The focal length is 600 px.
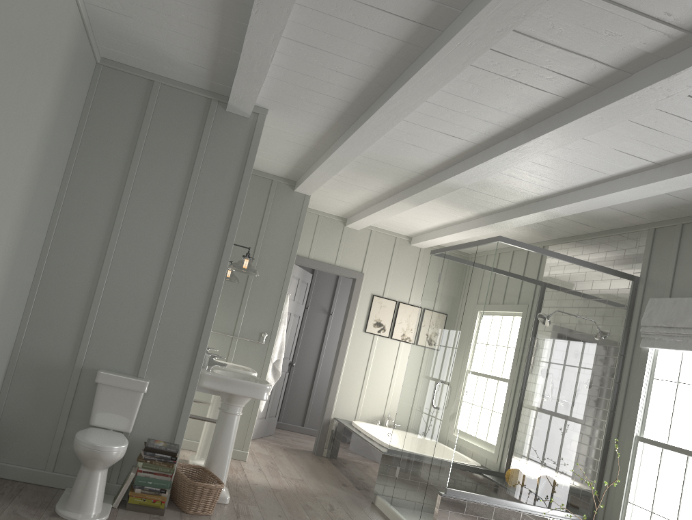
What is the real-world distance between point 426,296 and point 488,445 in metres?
1.55

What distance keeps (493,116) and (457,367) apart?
1.97 m

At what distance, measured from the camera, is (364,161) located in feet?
16.2

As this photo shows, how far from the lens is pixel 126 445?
3.46 m

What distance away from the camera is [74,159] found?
3.87 metres

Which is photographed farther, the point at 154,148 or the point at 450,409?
the point at 450,409

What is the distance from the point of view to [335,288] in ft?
28.0

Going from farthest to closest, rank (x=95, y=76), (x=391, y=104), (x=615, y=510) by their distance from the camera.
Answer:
(x=615, y=510)
(x=95, y=76)
(x=391, y=104)

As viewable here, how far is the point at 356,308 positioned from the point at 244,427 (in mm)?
2090

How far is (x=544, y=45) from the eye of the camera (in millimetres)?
2736

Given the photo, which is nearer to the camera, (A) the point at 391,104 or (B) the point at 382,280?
(A) the point at 391,104

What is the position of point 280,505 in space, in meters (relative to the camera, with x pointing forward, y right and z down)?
(4.58, -0.50, 1.88)

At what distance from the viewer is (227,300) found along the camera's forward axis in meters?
5.81

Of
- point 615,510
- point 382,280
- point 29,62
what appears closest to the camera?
point 29,62

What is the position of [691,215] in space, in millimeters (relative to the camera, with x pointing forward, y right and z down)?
(4497, 2463, -313)

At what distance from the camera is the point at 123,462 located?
3.82 m

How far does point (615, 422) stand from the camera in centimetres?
464

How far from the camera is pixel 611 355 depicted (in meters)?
4.76

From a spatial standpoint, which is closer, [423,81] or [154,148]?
[423,81]

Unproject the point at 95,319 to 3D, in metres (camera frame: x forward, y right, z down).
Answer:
(3.83, -1.63, 0.39)

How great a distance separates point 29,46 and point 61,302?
175 cm

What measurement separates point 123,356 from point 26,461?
87 cm

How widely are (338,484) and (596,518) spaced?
7.48 ft
